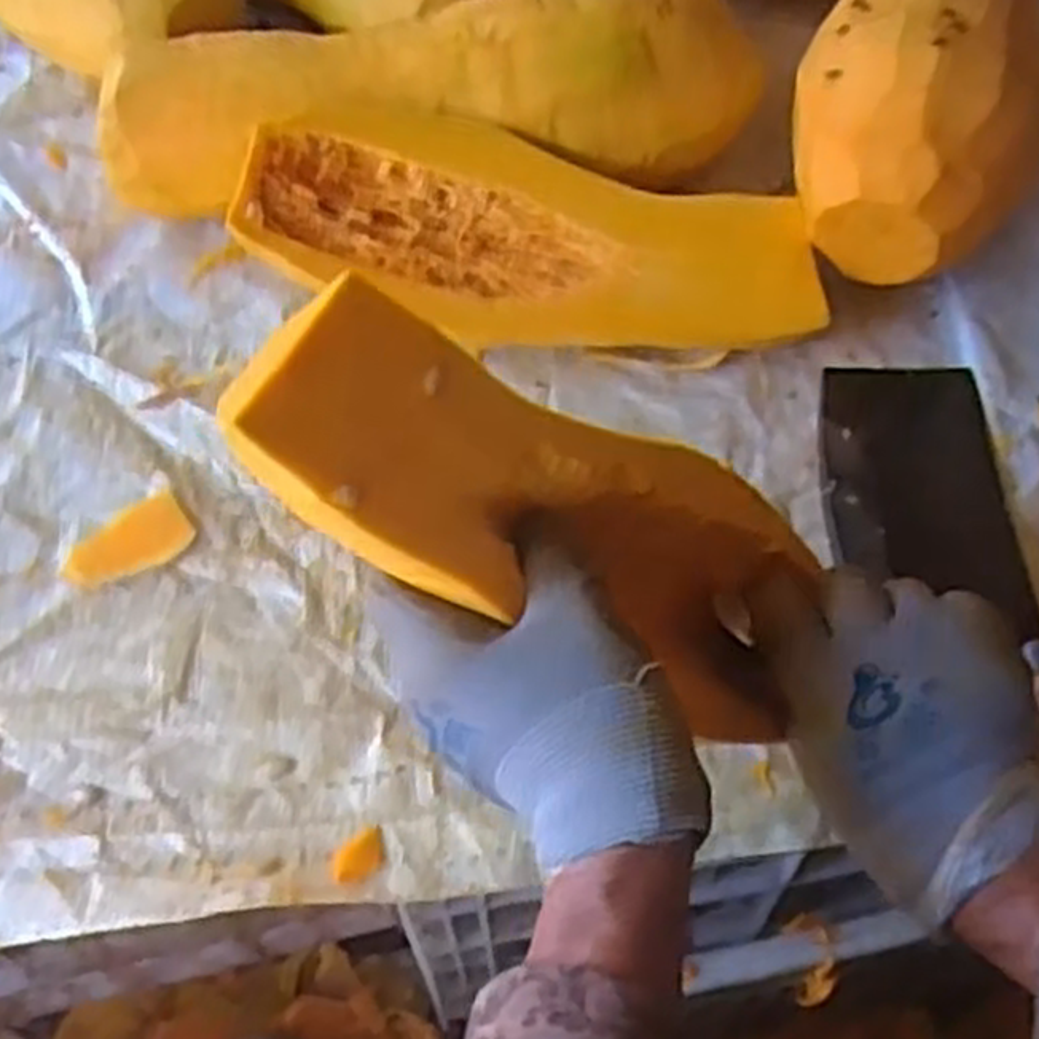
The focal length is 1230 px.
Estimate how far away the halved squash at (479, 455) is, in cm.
43.4
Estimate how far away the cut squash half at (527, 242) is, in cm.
61.8
